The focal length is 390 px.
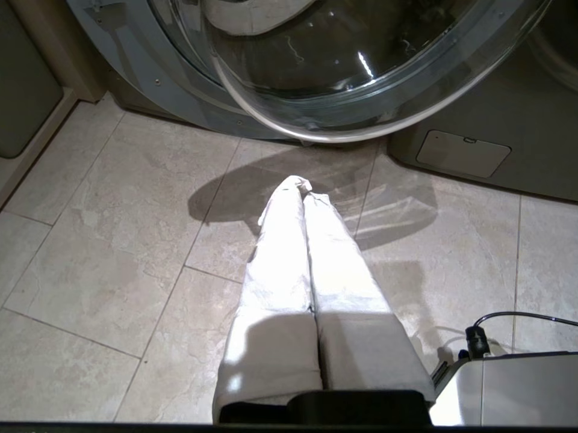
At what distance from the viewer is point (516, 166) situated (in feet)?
2.721

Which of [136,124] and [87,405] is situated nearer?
[87,405]

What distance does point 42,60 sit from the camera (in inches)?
35.29

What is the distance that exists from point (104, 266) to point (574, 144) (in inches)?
37.65

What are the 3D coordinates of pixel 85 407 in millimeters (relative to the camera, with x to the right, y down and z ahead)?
(-376, 354, 690)

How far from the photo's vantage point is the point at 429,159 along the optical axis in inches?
34.77

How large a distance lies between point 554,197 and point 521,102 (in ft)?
1.059

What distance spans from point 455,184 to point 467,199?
4.3 cm

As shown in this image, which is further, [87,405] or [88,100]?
[88,100]

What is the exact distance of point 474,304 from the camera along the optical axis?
2.601 feet

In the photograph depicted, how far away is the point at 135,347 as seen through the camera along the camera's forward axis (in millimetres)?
741

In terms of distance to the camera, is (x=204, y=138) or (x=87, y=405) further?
(x=204, y=138)

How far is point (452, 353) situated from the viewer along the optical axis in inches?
29.40

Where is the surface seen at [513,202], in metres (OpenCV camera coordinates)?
(0.502, -0.032, 0.901)

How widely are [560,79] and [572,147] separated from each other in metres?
0.165

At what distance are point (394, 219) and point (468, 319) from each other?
0.250m

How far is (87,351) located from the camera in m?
0.734

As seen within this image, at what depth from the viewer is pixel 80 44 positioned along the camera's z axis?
0.904 metres

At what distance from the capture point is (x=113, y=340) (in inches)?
29.31

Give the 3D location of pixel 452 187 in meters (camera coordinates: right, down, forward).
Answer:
(0.374, -0.067, 0.919)

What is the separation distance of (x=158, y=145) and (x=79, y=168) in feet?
0.658
